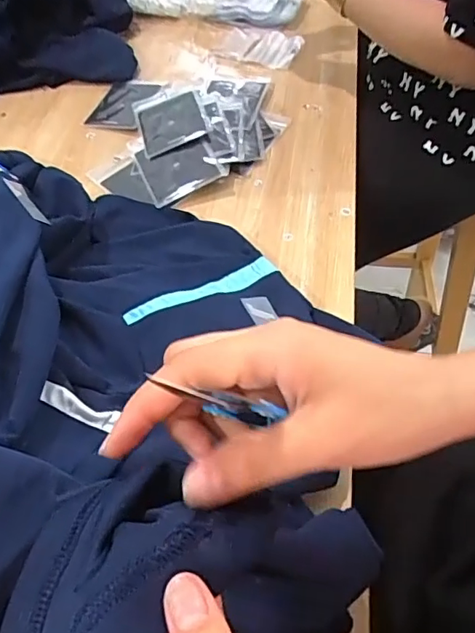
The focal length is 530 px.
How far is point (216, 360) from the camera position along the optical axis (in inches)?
8.15

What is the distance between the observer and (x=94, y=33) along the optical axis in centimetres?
76.9

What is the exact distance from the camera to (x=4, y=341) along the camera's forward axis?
325 mm

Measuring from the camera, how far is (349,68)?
749 millimetres

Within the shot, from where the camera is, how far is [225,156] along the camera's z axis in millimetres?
623

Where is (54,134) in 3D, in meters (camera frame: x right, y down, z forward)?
(-0.250, -0.250, 0.688)

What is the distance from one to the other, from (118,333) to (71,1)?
61.8 cm

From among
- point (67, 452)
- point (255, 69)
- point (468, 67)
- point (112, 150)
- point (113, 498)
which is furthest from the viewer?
point (255, 69)

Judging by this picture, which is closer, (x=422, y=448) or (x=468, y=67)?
(x=422, y=448)

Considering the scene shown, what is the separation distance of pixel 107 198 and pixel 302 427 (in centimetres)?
46.2

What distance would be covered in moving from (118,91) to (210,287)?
0.422 metres

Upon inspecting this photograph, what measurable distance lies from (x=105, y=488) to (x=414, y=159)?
1.844 feet

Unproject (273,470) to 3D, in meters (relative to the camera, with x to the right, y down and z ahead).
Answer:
(0.013, 0.056, 0.200)

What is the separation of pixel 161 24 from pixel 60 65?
0.197 m

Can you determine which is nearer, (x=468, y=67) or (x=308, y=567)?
(x=308, y=567)

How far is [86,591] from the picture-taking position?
0.582ft

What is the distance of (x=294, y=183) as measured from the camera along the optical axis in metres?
0.619

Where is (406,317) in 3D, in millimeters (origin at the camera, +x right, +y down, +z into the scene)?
(282, -2, 911)

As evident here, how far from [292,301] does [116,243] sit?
18.6 cm

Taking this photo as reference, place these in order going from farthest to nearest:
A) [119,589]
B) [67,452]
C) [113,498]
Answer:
[67,452]
[113,498]
[119,589]

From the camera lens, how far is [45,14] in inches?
28.90

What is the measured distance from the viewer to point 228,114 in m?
0.658

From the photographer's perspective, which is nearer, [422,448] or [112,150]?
[422,448]
